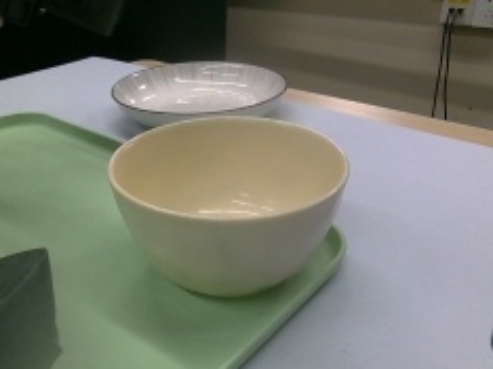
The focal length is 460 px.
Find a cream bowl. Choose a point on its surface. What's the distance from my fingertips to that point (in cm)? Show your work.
Where the fingertips would meet: at (269, 269), depth ~ 11.2 cm
Cream bowl: at (228, 199), depth ~ 29.8 cm
Forward = object depth - fingertip depth = 29.8 - 11.2 = 18.6 cm
Right of the fingertips ~ -1.1 cm
Down from the fingertips ~ -3.2 cm
Distance = sqrt(forward**2 + right**2 + down**2) = sqrt(18.6**2 + (-1.1)**2 + (-3.2)**2) = 18.9 cm
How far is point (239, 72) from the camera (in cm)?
53.0
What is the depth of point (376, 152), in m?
0.39
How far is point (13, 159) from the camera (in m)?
0.39
